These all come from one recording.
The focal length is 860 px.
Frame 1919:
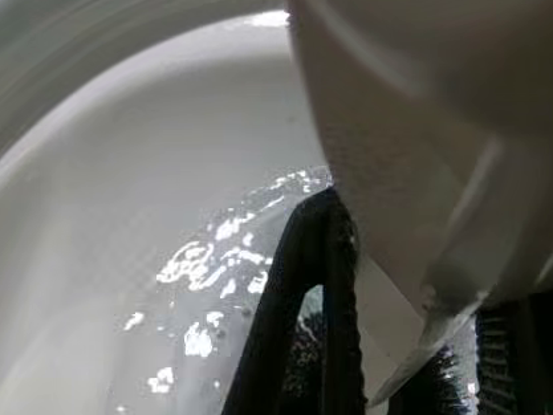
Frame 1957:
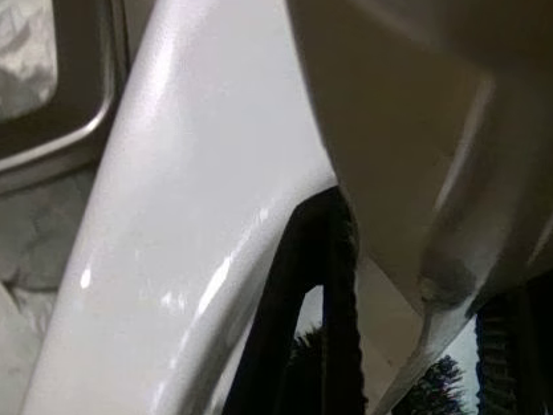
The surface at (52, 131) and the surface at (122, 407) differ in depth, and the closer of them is the surface at (122, 407).
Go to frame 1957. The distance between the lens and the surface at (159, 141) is 11.1 in.
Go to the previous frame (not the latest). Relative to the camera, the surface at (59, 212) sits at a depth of 11.9 in.
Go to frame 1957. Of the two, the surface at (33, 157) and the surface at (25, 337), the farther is the surface at (25, 337).
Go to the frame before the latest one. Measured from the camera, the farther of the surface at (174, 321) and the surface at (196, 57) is the surface at (174, 321).
